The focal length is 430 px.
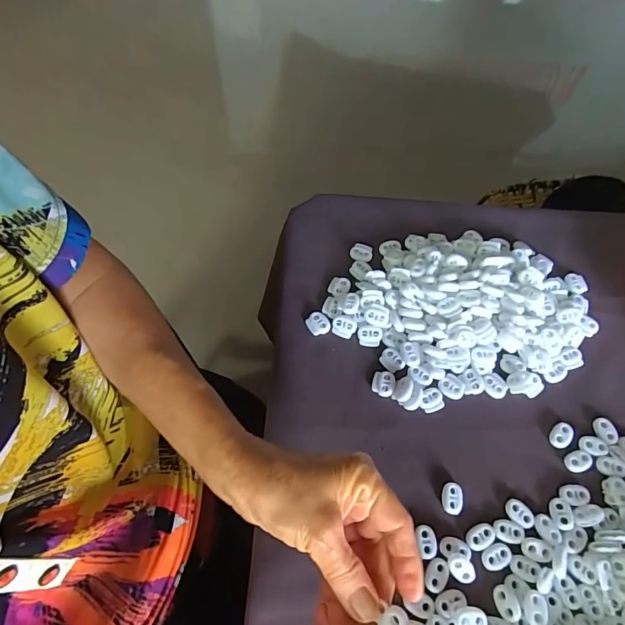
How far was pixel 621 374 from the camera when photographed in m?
0.383

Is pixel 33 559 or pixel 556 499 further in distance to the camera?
pixel 556 499

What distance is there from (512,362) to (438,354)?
6.9cm

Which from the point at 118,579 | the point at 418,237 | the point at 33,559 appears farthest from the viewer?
the point at 418,237

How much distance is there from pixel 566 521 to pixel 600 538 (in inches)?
0.95

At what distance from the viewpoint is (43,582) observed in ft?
0.742

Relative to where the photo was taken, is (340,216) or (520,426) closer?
(520,426)

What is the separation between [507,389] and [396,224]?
193 millimetres

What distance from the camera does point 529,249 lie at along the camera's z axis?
43.3cm

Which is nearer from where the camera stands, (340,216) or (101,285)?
(101,285)

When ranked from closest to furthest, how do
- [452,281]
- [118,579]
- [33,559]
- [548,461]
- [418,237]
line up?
[33,559], [118,579], [548,461], [452,281], [418,237]

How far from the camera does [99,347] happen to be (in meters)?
0.294

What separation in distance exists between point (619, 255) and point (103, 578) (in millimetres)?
522

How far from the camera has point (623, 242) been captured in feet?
1.433

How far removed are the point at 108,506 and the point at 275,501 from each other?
117 millimetres

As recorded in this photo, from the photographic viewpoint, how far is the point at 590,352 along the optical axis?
390 mm

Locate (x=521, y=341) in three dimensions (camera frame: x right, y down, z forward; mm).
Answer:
(186, 26, 380)

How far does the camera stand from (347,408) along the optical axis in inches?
14.56

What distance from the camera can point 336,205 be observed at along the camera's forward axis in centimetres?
46.2

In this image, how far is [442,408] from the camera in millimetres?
361

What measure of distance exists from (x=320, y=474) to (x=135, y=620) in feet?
0.594

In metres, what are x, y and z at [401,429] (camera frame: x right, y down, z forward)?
(0.074, 0.097, 0.356)

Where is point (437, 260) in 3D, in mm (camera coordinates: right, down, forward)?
(118, -49, 407)
